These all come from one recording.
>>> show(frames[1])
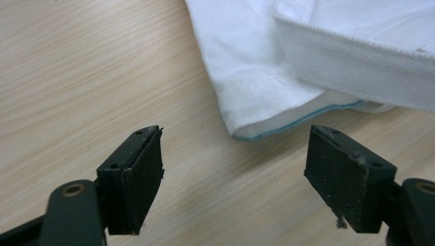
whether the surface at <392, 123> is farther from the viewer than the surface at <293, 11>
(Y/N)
N
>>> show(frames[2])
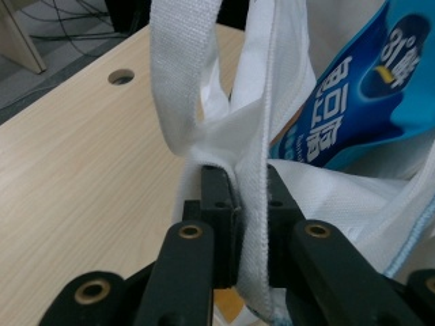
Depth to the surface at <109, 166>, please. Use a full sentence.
From the look of it, the surface at <109, 166> is 0.418 m from the camera.
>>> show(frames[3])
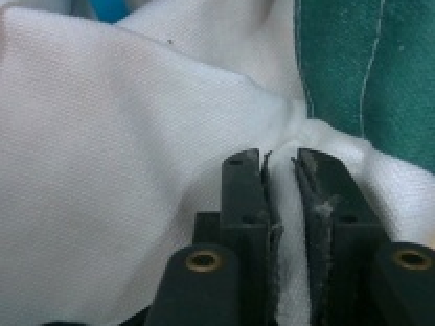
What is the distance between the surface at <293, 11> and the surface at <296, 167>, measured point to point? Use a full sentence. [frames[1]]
The distance from the surface at <293, 11> to the surface at <296, 167> is 0.127 m.
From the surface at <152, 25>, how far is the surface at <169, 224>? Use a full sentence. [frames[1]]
The straight-line distance between the surface at <152, 25> and the surface at <169, 224> is 0.163 m.
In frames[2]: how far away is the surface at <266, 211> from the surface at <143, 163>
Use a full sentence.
The vector from the surface at <143, 163> to the surface at <266, 211> has a length of 0.362 m.
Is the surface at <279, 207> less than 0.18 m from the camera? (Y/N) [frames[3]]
Y
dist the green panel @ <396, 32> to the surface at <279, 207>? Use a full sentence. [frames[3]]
Between the green panel @ <396, 32> and the surface at <279, 207>, the distance is 0.046 m.
